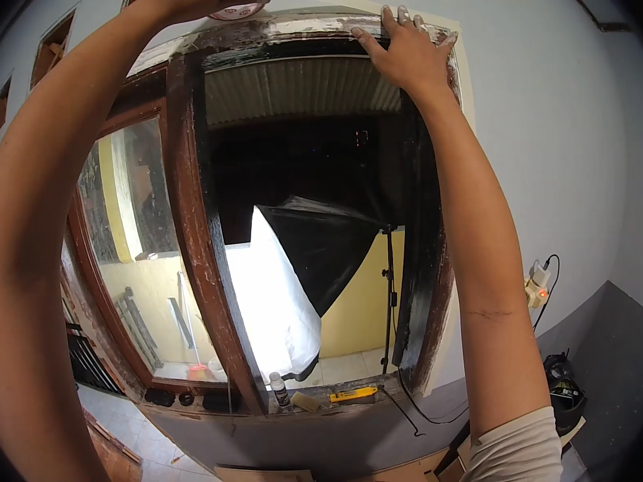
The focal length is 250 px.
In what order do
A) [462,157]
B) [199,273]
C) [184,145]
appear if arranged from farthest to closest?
[199,273], [184,145], [462,157]

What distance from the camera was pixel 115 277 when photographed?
1543 mm

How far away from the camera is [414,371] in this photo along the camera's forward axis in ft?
1.71

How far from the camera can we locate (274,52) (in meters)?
0.30

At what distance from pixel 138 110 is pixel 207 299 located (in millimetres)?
383

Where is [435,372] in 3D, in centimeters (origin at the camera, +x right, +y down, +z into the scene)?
(29.6, 33.8, 52.1)

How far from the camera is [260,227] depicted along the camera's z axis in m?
0.67

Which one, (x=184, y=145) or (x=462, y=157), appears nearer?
(x=462, y=157)

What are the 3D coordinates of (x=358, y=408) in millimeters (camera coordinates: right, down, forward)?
(102, 442, 537)

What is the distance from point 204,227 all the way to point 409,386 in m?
0.62

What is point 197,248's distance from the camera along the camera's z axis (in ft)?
1.14

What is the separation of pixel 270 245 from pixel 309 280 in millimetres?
177

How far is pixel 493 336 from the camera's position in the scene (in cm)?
18.8

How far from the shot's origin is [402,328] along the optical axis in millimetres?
605

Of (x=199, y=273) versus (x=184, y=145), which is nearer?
(x=184, y=145)

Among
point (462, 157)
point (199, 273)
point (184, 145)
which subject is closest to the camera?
point (462, 157)

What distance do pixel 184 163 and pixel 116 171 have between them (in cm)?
224.3

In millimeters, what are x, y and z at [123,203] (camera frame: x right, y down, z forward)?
(-1675, -315, 1569)

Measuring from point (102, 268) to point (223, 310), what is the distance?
1931 millimetres

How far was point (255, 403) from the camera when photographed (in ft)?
1.59

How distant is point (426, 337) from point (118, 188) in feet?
8.04

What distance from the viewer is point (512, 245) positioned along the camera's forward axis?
198mm
